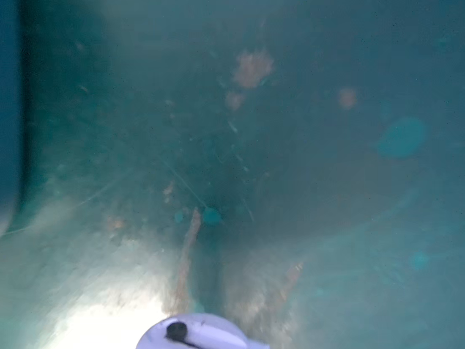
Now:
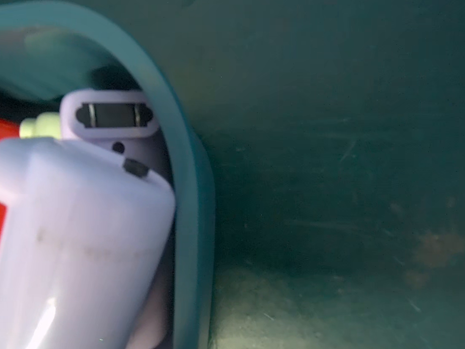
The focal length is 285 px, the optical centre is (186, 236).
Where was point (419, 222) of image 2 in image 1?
[238, 41]
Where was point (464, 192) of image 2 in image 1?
[272, 11]
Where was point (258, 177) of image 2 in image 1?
out of view
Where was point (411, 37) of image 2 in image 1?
out of view
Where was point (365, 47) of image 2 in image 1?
out of view
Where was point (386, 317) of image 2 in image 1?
[211, 140]
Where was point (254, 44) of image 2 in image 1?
out of view
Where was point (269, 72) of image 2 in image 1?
out of view
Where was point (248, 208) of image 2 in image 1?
[81, 21]
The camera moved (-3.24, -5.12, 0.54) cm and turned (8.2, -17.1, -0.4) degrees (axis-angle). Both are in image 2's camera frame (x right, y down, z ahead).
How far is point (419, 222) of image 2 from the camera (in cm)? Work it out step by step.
Same point in image 1: (238, 41)
Lens distortion: small, but non-square pixels can throw off triangulation
Depth: about 10.6 cm
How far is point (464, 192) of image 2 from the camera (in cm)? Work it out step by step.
Same point in image 1: (272, 11)
Lens distortion: small, but non-square pixels can throw off triangulation
Depth: about 10.1 cm
